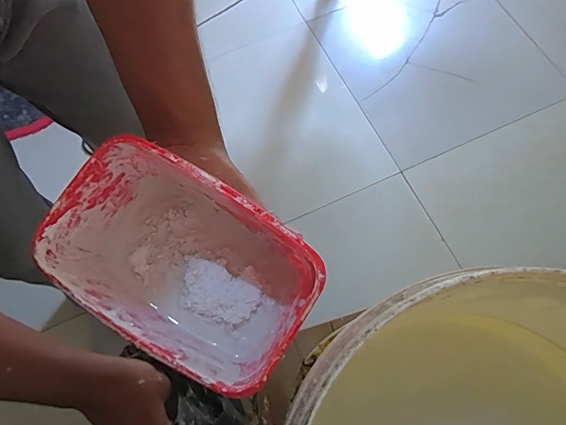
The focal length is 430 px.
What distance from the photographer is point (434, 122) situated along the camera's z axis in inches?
55.78

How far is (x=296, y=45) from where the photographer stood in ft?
4.563

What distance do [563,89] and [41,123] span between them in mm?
1606

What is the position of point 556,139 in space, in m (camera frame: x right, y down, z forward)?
(0.816, -0.219, 1.271)

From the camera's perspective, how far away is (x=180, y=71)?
31.3 cm

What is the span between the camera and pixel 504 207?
1248mm

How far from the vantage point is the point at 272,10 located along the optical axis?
4.779 feet

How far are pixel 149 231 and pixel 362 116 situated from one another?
3.443ft

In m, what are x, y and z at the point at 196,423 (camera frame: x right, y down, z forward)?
(-0.087, 0.213, 0.431)

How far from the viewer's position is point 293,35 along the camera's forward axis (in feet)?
4.591

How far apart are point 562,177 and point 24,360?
1406 mm

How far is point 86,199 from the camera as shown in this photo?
26.7cm

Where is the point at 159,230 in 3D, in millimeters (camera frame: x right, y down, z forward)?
(-92, 13, 317)

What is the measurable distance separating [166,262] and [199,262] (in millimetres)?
26

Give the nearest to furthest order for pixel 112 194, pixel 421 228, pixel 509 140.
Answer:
pixel 112 194 → pixel 421 228 → pixel 509 140

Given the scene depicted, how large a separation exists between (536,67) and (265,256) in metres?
1.435

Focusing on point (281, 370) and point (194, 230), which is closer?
point (194, 230)

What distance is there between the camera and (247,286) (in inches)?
11.92

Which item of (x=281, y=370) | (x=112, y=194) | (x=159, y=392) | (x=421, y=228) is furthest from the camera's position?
(x=421, y=228)

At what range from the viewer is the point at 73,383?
0.349 m

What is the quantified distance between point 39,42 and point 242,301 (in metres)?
0.426

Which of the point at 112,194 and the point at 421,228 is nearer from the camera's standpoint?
the point at 112,194

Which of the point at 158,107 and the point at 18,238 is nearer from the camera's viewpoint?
the point at 158,107
